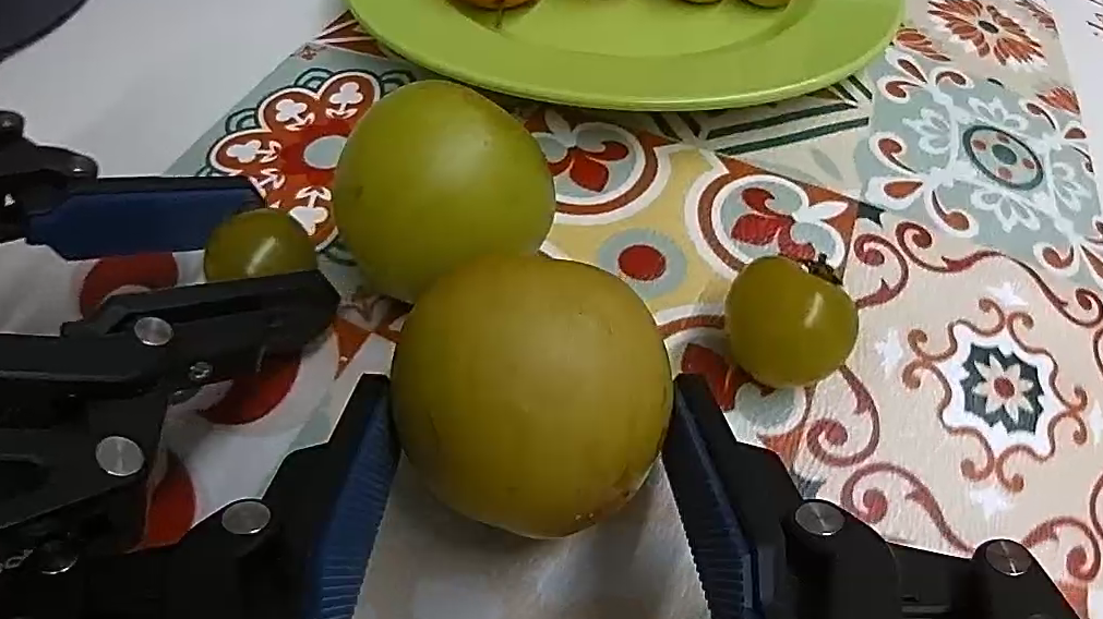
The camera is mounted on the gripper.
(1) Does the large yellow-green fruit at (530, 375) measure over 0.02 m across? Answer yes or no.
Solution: yes
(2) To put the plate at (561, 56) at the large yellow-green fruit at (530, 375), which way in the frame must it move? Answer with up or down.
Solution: down
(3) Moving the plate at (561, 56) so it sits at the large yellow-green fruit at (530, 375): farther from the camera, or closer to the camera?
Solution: closer
